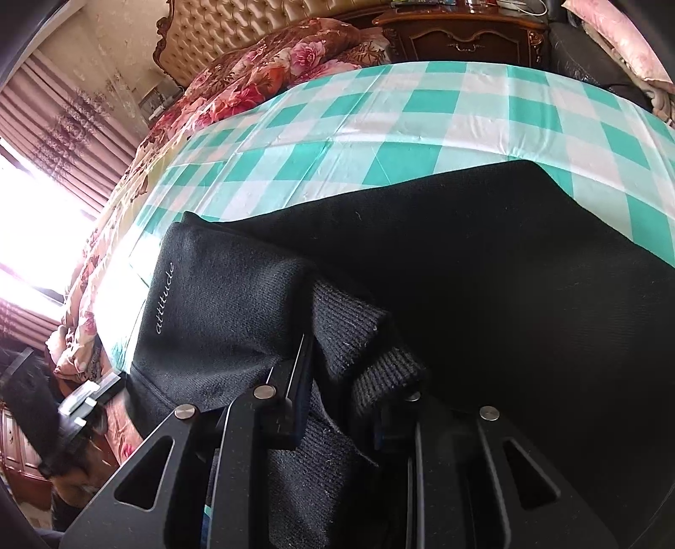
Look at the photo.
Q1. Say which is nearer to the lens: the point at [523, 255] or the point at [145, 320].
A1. the point at [523, 255]

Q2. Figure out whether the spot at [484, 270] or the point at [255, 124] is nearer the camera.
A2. the spot at [484, 270]

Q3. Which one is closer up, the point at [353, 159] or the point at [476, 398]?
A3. the point at [476, 398]

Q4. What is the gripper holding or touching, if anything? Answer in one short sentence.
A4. It is touching a black piece of clothing with a ribbed part.

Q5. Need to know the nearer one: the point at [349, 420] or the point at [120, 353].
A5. the point at [349, 420]

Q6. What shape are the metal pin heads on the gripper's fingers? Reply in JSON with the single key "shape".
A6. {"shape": "round"}

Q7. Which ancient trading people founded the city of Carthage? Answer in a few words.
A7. The Phoenicians

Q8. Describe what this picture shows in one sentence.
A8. A black gripper is handling a dark garment spread on a green and white checked cover in a bedroom, with floral bedding and a tufted headboard behind it.

